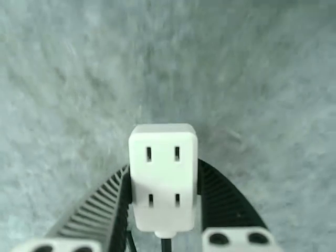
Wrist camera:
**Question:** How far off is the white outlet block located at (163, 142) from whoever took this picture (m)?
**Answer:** 0.100 m.

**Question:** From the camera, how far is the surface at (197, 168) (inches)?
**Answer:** 4.1 in.

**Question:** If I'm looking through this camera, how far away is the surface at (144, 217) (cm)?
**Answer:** 11.1 cm.

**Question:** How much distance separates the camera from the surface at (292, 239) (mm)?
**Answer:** 183 mm.

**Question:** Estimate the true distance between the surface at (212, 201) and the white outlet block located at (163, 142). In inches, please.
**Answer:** 1.2 in.

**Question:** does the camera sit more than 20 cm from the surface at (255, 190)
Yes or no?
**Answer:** No.

